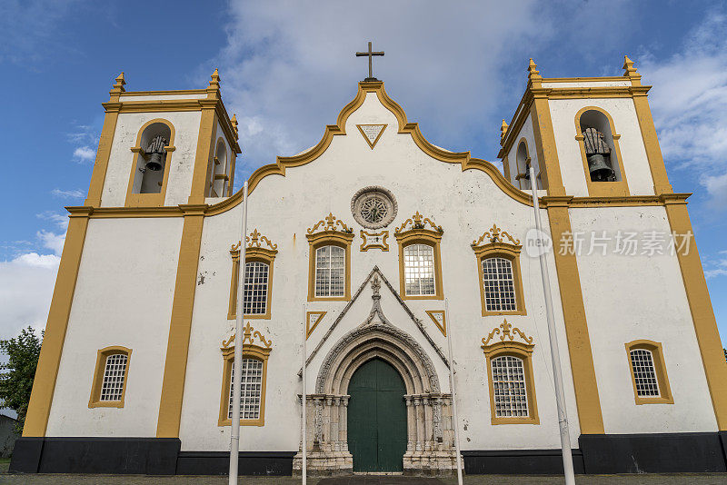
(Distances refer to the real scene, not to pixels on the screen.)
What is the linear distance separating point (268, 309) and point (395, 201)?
585cm

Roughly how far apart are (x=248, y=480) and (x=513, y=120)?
17775mm

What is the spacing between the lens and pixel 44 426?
15008 mm

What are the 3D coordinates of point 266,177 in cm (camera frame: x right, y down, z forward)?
(-359, -241, 1764)

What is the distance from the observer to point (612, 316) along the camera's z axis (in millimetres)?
15773

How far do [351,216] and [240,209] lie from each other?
4049 mm

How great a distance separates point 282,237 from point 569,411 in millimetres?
10960

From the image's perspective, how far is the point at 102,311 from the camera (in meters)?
16.2

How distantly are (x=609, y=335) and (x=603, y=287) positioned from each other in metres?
1.63

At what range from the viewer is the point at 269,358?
50.5 feet

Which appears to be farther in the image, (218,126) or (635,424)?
(218,126)

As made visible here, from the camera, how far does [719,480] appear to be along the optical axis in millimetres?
12883

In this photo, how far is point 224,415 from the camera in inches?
593

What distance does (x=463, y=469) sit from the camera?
1422 centimetres

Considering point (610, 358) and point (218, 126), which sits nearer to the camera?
point (610, 358)

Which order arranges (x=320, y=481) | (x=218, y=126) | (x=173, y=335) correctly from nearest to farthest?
(x=320, y=481) < (x=173, y=335) < (x=218, y=126)

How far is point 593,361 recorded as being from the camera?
1523 cm

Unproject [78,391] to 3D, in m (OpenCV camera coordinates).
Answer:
(-9.22, 4.84, 15.38)

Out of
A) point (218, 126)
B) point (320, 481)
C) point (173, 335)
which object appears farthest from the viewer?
point (218, 126)

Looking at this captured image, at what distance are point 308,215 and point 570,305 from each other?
9442mm

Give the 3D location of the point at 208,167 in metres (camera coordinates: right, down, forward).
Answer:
(-6.01, -2.91, 18.44)

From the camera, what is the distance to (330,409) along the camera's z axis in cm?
1475

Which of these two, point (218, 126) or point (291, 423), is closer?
point (291, 423)
